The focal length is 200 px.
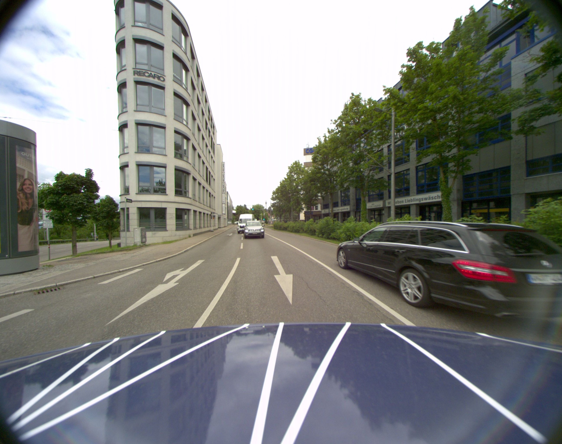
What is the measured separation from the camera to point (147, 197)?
16.3 meters

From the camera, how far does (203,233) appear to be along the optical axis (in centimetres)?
2527

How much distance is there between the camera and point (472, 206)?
16799mm

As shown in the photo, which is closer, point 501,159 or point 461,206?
point 501,159

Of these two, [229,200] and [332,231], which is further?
[229,200]

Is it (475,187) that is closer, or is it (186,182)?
(475,187)

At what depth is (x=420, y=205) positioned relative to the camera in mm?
21662

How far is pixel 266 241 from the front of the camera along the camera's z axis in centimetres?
1584

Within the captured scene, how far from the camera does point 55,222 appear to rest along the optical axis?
45.4 feet

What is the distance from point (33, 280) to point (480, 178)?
80.3ft

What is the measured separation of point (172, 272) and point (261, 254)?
4008mm

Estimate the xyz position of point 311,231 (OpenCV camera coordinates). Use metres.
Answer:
(3.00, 0.70, 19.94)

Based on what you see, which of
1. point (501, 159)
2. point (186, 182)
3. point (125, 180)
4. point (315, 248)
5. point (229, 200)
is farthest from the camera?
point (229, 200)

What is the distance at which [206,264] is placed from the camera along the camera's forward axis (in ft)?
25.7

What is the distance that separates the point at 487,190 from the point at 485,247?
55.6 feet

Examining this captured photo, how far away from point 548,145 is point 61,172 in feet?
100

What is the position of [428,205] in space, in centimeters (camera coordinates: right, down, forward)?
(1542, -197, 2083)

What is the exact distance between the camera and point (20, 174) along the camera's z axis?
6402 mm

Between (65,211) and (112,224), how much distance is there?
12.2 m

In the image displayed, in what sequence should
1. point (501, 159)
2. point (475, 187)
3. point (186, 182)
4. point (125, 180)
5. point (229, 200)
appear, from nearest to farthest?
point (501, 159) → point (475, 187) → point (125, 180) → point (186, 182) → point (229, 200)

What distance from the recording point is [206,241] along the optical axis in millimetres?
16669

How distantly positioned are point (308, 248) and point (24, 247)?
11.4 meters

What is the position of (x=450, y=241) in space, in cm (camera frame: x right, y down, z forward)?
(252, 26, 295)
